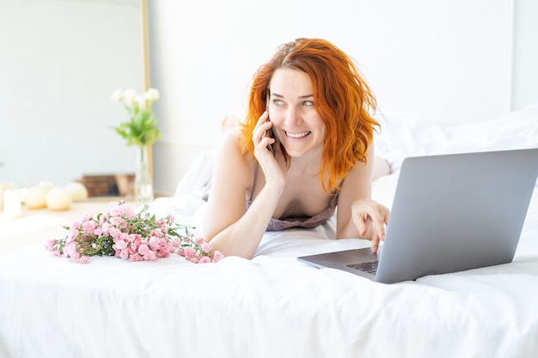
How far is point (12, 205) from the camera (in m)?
4.340
